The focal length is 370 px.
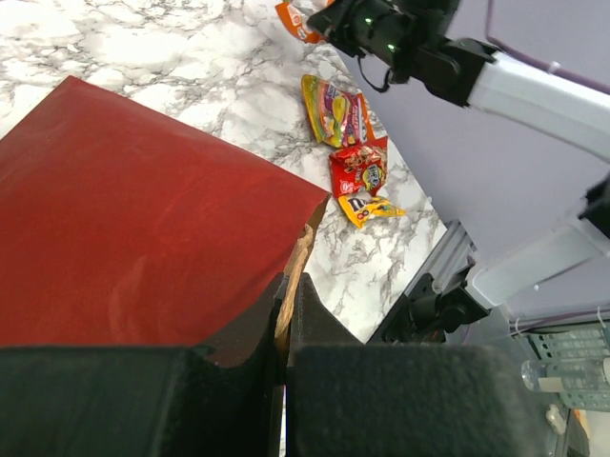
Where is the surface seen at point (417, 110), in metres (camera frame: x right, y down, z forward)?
(0.233, -0.262, 0.793)

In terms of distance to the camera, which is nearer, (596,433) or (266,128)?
(266,128)

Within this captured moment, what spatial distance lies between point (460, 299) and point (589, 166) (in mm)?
362

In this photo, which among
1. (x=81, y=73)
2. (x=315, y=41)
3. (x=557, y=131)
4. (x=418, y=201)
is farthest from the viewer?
(x=418, y=201)

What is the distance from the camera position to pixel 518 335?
2.890ft

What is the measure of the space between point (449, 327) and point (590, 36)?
0.51 meters

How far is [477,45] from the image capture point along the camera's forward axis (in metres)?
0.42

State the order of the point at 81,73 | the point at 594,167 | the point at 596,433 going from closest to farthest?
the point at 81,73 < the point at 594,167 < the point at 596,433

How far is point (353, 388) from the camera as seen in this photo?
1.21 inches

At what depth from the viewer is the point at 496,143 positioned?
737mm

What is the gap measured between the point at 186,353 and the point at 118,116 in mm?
342

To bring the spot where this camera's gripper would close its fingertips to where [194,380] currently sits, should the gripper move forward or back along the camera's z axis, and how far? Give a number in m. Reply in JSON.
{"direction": "back", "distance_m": 0.114}

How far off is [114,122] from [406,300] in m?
0.54

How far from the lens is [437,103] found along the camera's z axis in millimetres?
762

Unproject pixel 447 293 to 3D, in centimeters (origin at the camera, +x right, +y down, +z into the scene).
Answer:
(22.1, 9.6, 59.3)

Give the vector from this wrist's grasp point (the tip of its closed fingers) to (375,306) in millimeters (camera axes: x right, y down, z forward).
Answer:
(120, 104, 483)

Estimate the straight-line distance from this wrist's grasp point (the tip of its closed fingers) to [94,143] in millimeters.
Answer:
244

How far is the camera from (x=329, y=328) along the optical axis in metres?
0.09

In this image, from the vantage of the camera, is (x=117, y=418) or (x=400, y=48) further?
(x=400, y=48)

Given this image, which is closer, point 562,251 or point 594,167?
point 562,251

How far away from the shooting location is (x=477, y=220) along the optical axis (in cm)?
84.8

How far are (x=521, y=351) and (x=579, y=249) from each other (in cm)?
53.2

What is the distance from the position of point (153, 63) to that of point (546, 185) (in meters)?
0.72

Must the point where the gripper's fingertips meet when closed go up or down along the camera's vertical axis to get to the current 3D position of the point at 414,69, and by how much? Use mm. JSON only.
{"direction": "up", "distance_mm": 212}

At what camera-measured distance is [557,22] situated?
0.59 metres

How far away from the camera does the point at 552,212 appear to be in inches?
29.25

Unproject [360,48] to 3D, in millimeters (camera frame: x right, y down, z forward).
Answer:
(74, -265, 530)
